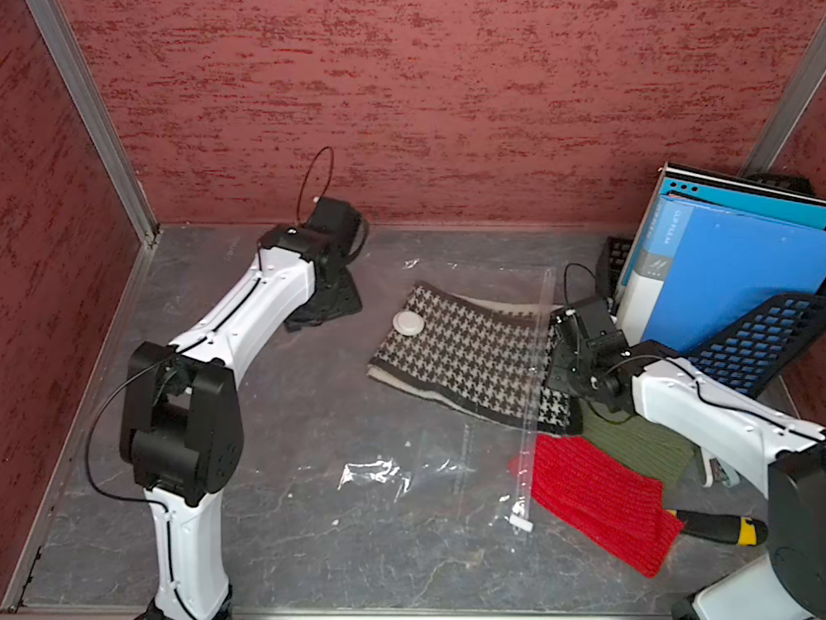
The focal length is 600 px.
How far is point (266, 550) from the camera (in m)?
0.836
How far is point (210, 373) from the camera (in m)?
0.514
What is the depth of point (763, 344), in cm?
87.6
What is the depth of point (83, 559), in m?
0.829
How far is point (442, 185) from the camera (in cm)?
116.9
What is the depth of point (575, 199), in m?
1.203
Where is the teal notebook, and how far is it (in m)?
(707, 185), 0.878 m
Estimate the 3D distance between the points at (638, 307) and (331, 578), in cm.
60.1
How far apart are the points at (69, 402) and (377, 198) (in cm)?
65.8
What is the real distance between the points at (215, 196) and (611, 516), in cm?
92.0
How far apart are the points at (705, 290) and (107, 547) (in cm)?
94.1
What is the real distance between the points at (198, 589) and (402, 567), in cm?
30.2
